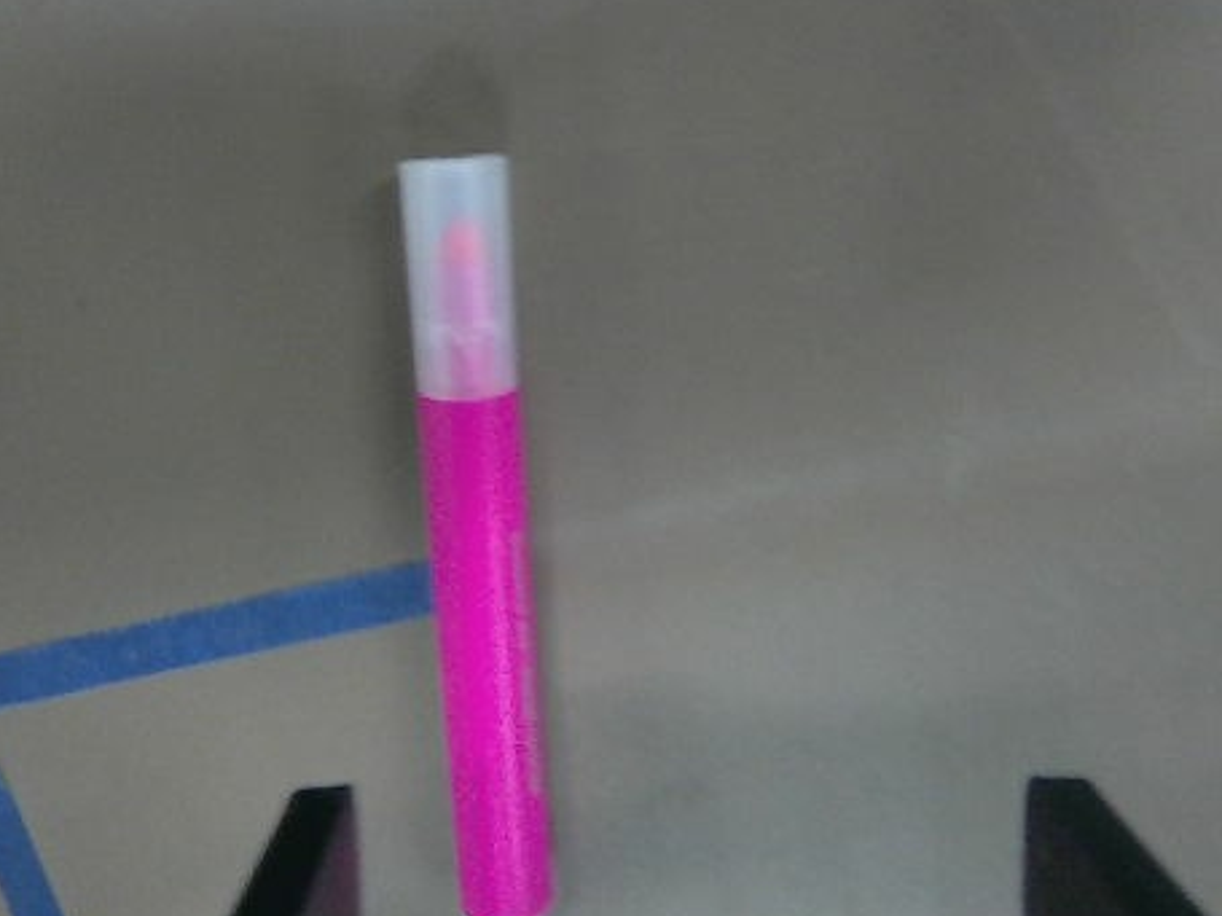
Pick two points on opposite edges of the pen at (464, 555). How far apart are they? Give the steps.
Real size ~ 1.8 cm
Endpoints: (427, 558), (529, 552)
Size in pixels = sqrt((529 - 427)**2 + (558 - 552)**2) = 102 px
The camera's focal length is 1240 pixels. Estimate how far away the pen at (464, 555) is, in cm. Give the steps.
Depth = focal length * real size / size in pixels = 1240 * 1.8 / 102 = 21.9 cm
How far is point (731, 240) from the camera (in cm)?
21.0
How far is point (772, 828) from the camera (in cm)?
23.9
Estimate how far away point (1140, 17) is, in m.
0.197
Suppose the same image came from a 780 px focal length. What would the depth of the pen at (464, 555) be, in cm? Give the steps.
Depth = focal length * real size / size in pixels = 780 * 1.8 / 102 = 13.8 cm
